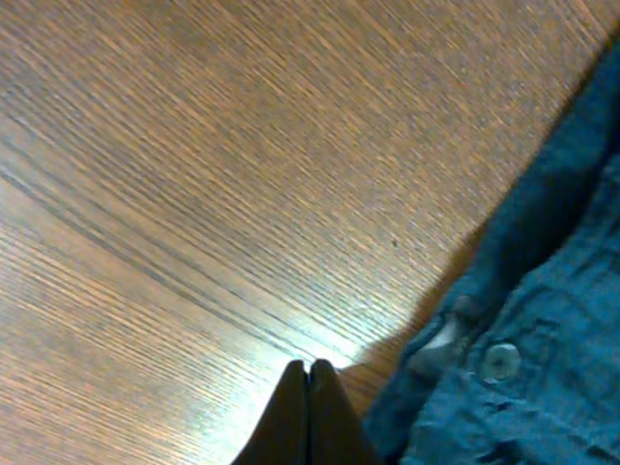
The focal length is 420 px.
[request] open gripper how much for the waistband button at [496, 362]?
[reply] ~1.8 centimeters
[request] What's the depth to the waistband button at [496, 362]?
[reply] ~18.6 centimeters
